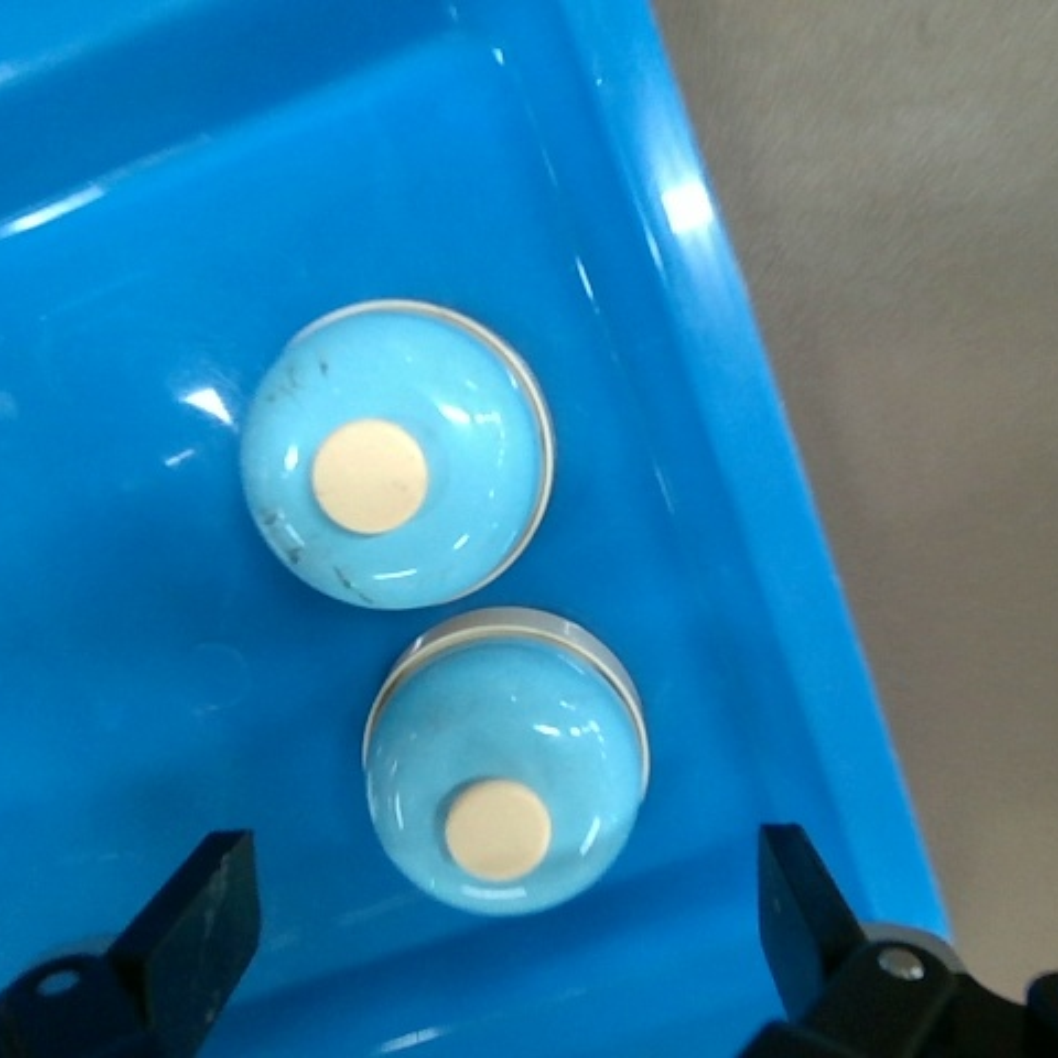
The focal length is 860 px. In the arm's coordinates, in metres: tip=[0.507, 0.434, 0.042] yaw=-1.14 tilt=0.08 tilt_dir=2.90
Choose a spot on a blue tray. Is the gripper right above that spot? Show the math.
Blue tray: at (113, 197)
Where the gripper would land: (506, 842)
Offset right in the picture ≈ -0.086 m
Offset up in the picture ≈ 0.126 m
Picture right, in the arm's axes = (cos(yaw), sin(yaw)) = (cos(-1.14), sin(-1.14)) = (0.418, -0.909)
Picture up, in the arm's axes = (-sin(yaw), cos(yaw)) = (0.909, 0.418)
Move = offset right × picture right + offset up × picture up = -0.086 × (0.418, -0.909) + 0.126 × (0.909, 0.418) = (0.079, 0.131) m
Goal = tip + move = (0.507, 0.434) + (0.079, 0.131) = (0.586, 0.565) m
Length of the move = √(0.079² + 0.131²) = 0.153 m
Lined up (within 0.02 m)? 0.153 ≥ 0.02, so no
